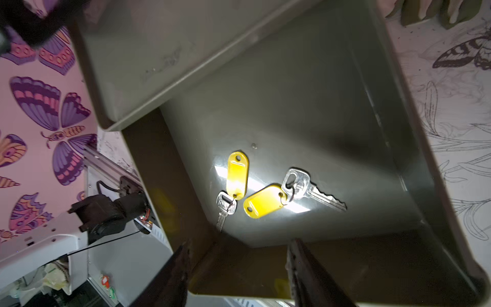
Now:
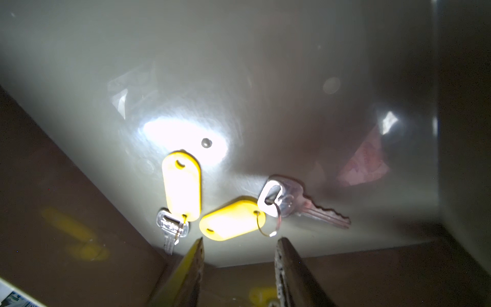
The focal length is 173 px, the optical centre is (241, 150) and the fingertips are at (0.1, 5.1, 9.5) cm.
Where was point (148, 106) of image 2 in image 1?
[226, 125]
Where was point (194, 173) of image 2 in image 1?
[245, 165]
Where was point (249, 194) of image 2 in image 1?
[276, 181]
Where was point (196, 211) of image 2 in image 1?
[242, 193]
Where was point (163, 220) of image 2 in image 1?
[220, 200]
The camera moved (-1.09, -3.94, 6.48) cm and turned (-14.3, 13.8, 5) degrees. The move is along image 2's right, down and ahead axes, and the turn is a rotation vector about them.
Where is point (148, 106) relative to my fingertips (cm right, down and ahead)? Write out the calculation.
Same point in image 1: (226, 125)
Lens distortion: small
With the camera's turn undone = (226, 125) rotated by (14.3, -13.8, -5) degrees = (175, 79)
Shift in x = 175 − 148 = 27 px
Pixels from centre = 175 − 241 = -66 px
Depth = (focal length × move right − pixels from centre × move ahead) / shift = (173 × (-1.09) − (-66) × 6.48) / 27 = (-188.57 − (-427.68)) / 27 = 239.11 / 27 = 8.9 cm
Right of the camera ≈ -4.7 cm
Down from the camera ≈ -2.1 cm
Offset = (right, down, depth) − fingertips = (-4.7, -2.1, 8.9) − (0.1, 5.1, 9.5) = (-4.8, -7.2, -0.6) cm
Would the fingertips close on that exact spot? no
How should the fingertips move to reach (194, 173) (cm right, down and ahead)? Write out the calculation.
Same point in image 1: (245, 165)
Lens distortion: small
With the camera's turn undone = (245, 165) rotated by (14.3, -13.8, -5) degrees = (202, 123)
Shift in y = 123 − 173 = -50 px
Pixels from centre = 123 − 150 = -27 px
Depth = (focal length × move down − pixels from centre × move ahead) / shift = (173 × (-3.94) − (-27) × 6.48) / (-50) = (-681.62 − (-174.96)) / (-50) = -506.66 / (-50) = 10.1 cm
Right of the camera = (x − centre x) × depth / focal length = (194 − 241) × 10.1 / 173 = -2.7 cm
Down from the camera = (y − centre y) × depth / focal length = (173 − 150) × 10.1 / 173 = 1.3 cm
Offset = (right, down, depth) − fingertips = (-2.7, 1.3, 10.1) − (0.1, 5.1, 9.5) = (-2.8, -3.8, 0.6) cm
Would the fingertips close on that exact spot? no
